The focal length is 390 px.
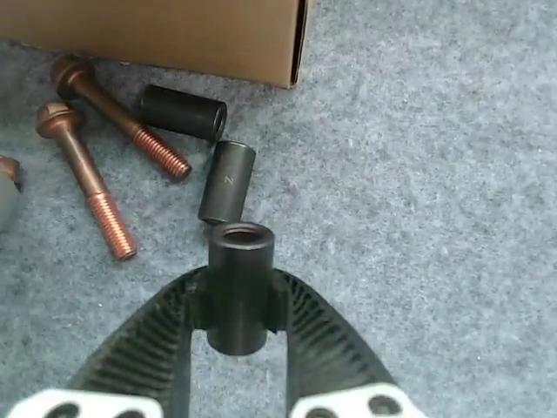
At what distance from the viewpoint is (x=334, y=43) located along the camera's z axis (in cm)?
19.3

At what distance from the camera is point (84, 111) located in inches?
7.26

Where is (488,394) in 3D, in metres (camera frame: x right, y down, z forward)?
(0.083, 0.075, 0.160)

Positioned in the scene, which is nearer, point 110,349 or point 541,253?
point 110,349

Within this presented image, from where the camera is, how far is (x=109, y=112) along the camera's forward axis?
0.17 metres

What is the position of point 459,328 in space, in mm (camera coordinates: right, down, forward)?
(73, 50, 166)

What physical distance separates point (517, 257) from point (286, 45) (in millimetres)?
132

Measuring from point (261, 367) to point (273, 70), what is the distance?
12.6cm

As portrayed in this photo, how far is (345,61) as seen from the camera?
0.19m

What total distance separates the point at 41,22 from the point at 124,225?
8.7cm

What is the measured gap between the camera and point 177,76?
187 mm

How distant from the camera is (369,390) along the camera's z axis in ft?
0.26

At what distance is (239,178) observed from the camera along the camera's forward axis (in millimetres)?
165

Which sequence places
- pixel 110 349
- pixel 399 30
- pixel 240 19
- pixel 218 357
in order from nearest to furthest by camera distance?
pixel 110 349, pixel 240 19, pixel 218 357, pixel 399 30

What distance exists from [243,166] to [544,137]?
14.0cm

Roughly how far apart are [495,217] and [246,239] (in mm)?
123

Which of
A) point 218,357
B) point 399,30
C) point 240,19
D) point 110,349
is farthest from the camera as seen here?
point 399,30

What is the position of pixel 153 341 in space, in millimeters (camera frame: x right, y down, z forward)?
(-30, 31, 91)

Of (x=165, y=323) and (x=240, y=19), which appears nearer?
(x=165, y=323)

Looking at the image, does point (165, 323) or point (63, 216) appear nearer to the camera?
point (165, 323)

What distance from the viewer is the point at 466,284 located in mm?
169

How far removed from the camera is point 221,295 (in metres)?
0.11

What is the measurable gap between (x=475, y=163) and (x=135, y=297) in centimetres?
16.2
